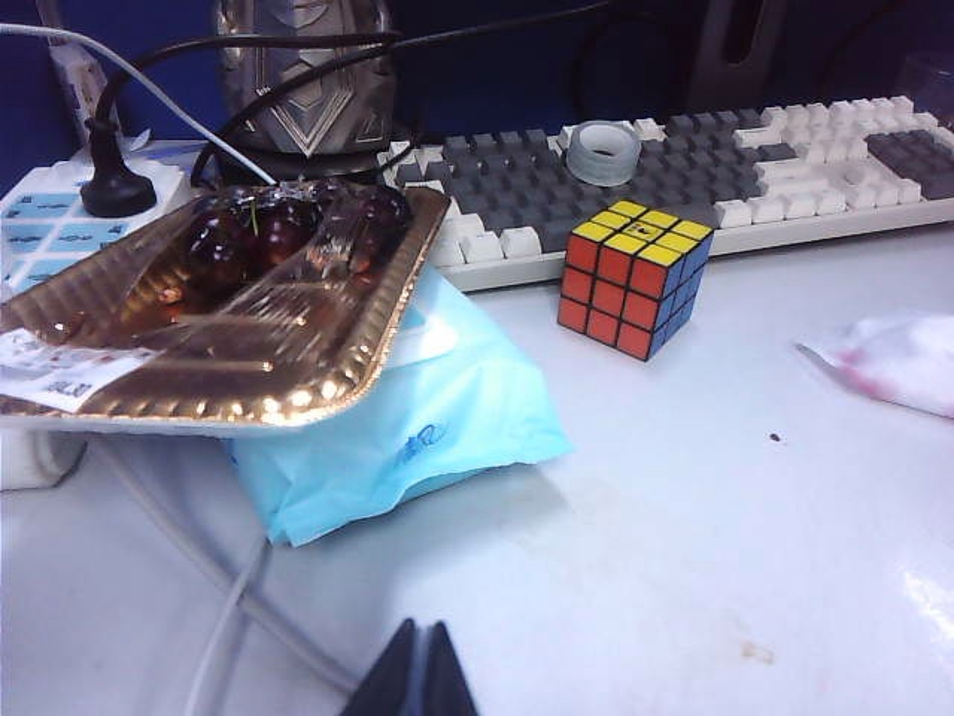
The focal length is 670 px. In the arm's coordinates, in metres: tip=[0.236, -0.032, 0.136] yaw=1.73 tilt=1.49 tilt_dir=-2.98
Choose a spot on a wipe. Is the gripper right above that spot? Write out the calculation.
Wipe: pixel (458, 406)
Spot straight below the gripper: below the picture
Offset right in the picture ≈ -0.003 m
Offset up in the picture ≈ 0.138 m
Picture right, in the arm's axes = (cos(yaw), sin(yaw)) = (cos(1.73), sin(1.73)) = (-0.159, 0.987)
Picture up, in the arm's axes = (-sin(yaw), cos(yaw)) = (-0.987, -0.159)
Move = offset right * picture right + offset up * picture up = -0.003 * (-0.159, 0.987) + 0.138 * (-0.987, -0.159) = (-0.136, -0.025) m
Target = tip + move = (0.236, -0.032) + (-0.136, -0.025) = (0.100, -0.057) m
Distance to move = sqrt((-0.136)^2 + (-0.025)^2) = 0.138 m
Lined up (within 0.02 m)? 0.138 >= 0.02, so no
